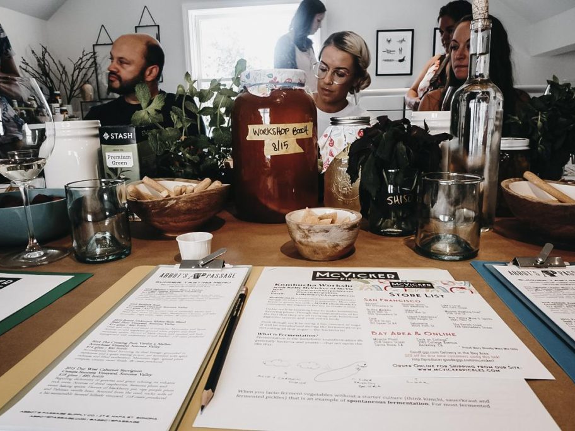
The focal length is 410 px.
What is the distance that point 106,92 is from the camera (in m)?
4.60

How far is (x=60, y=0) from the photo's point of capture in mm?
4360

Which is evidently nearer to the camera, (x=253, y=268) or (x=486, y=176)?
(x=253, y=268)

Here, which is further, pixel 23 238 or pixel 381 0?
pixel 381 0

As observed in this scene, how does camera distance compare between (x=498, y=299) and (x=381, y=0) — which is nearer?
(x=498, y=299)

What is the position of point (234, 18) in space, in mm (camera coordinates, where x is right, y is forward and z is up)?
(-575, 4441, 2127)

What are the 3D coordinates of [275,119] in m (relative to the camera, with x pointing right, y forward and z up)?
(-0.02, 0.87, 0.20)

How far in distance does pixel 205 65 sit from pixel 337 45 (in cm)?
200

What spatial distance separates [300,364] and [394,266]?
297mm

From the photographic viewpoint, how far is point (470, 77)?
0.79 m

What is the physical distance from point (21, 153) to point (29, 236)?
0.14m

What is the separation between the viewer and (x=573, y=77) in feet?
13.1

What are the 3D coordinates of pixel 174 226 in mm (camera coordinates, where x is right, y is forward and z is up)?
(-220, 800, -21)

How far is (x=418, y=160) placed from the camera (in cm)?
77

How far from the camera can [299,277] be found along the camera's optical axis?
0.59 metres

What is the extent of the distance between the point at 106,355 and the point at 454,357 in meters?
0.34

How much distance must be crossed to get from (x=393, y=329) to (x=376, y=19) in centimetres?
429

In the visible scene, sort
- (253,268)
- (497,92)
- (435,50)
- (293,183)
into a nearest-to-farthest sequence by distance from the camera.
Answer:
(253,268), (497,92), (293,183), (435,50)

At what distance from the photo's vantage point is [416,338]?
428mm

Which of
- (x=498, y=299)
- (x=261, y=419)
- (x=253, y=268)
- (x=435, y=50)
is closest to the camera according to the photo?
(x=261, y=419)

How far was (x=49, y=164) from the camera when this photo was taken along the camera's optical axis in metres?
0.96

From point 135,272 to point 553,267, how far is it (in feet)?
2.04

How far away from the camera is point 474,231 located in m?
0.66
